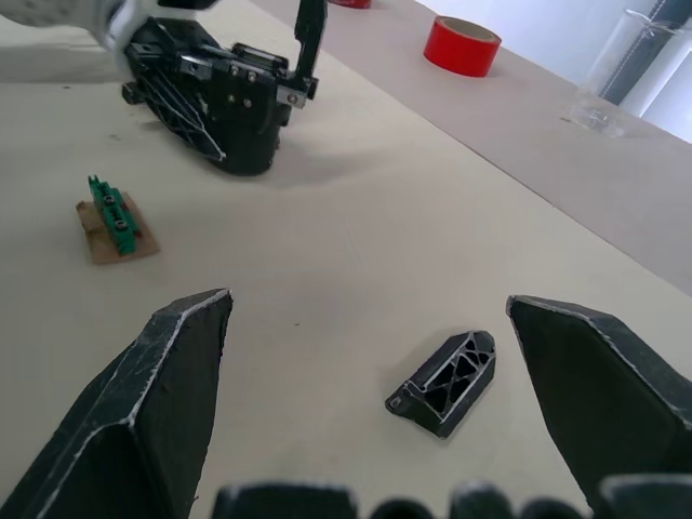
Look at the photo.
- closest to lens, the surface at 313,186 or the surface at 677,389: the surface at 677,389
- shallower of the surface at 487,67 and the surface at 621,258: the surface at 621,258
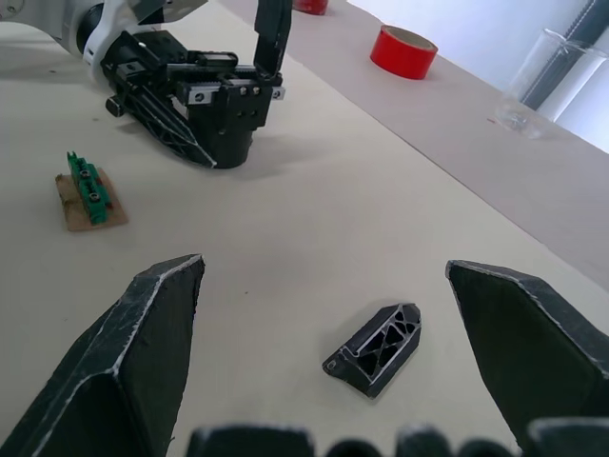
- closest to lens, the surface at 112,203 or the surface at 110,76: the surface at 112,203
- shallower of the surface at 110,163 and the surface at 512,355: the surface at 512,355
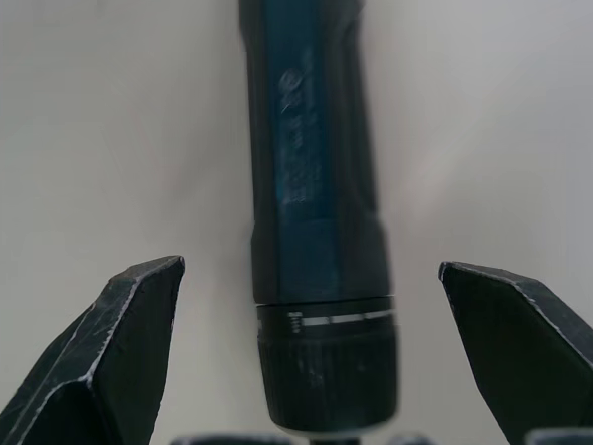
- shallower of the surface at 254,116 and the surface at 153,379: the surface at 153,379
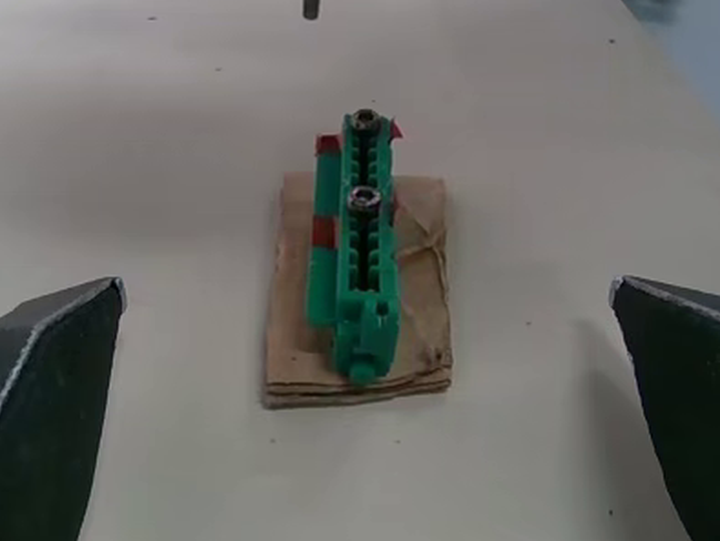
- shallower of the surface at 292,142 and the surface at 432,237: the surface at 432,237
